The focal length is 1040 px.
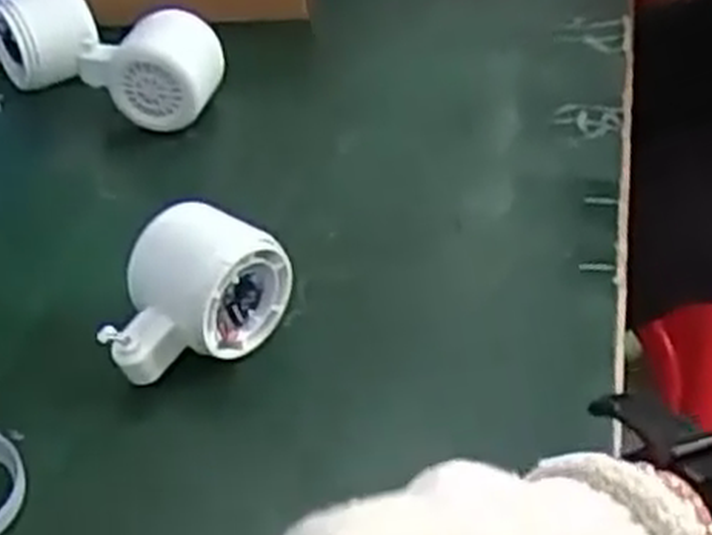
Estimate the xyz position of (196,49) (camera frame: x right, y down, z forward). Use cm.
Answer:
(-9.4, -12.8, 60.7)

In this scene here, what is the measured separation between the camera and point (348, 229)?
0.539m

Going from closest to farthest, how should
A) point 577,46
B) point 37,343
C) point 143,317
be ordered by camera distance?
point 143,317 → point 37,343 → point 577,46

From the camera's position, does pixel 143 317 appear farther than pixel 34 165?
No

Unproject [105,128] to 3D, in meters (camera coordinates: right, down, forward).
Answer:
(-0.155, -0.086, 0.637)

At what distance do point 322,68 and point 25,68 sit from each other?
19.5cm

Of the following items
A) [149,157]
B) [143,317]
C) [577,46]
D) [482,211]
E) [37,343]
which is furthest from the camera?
[577,46]

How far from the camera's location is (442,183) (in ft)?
1.843

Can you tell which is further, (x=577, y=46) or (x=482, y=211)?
(x=577, y=46)

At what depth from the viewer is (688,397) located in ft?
3.373

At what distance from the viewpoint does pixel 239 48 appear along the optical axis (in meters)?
0.702

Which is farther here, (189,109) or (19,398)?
(189,109)

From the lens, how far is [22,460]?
42.8cm

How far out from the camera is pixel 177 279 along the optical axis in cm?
43.8

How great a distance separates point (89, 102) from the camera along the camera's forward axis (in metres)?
0.648

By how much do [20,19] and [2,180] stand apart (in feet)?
0.368

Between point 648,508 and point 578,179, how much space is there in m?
0.324

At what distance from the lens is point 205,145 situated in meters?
0.603

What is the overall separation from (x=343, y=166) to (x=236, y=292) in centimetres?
15.3

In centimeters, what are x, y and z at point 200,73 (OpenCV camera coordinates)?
(-9.1, -11.4, 60.6)

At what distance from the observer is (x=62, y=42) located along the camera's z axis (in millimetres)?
635

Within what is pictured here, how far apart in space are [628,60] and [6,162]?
1.261ft

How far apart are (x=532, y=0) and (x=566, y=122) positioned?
0.570 ft
